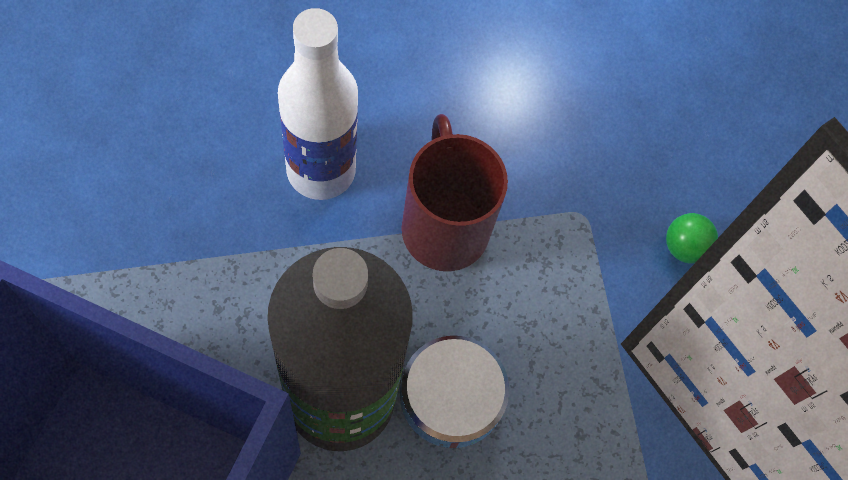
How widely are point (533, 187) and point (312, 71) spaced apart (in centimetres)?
27.2

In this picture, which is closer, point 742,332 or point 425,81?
point 742,332

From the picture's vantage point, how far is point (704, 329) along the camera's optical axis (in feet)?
2.241

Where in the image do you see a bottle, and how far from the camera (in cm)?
(340, 344), 63.1 cm

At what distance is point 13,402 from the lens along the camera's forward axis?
780mm

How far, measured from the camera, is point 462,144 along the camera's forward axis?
34.09 inches

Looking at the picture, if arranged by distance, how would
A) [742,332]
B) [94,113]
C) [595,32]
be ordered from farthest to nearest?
1. [595,32]
2. [94,113]
3. [742,332]

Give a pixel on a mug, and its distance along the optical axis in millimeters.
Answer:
(452,194), 952 millimeters

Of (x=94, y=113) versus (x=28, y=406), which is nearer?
(x=28, y=406)

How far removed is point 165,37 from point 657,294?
489 mm

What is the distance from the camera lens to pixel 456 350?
872 millimetres

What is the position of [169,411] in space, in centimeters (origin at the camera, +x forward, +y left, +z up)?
(87.1, 20.1, -13.5)

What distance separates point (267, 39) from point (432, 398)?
36.5 cm

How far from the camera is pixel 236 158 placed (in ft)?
3.129

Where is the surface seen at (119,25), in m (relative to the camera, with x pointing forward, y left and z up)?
(0.991, 0.273, 0.192)

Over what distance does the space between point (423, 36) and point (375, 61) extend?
0.051 metres

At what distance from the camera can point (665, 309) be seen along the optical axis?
0.717 metres

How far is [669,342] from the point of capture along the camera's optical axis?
74.0 cm

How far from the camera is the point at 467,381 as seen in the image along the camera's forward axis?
86.4 centimetres
